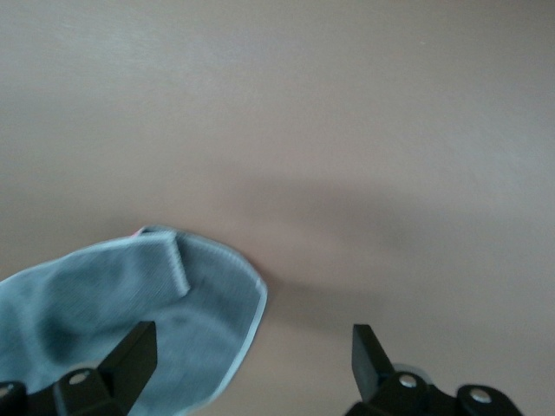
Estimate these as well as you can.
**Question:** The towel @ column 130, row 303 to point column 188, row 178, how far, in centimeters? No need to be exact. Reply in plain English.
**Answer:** The distance is about 11cm.

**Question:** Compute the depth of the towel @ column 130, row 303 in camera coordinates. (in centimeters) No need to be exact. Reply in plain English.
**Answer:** Estimated at 26cm.

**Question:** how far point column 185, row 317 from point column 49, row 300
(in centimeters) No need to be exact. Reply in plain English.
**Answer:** About 10cm, straight-line.

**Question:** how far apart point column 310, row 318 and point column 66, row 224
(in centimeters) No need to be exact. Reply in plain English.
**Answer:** Estimated: 21cm.

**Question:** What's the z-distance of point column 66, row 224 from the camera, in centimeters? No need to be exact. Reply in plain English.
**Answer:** It's about 26cm away.

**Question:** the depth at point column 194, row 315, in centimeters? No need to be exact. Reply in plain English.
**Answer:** 27cm from the camera.

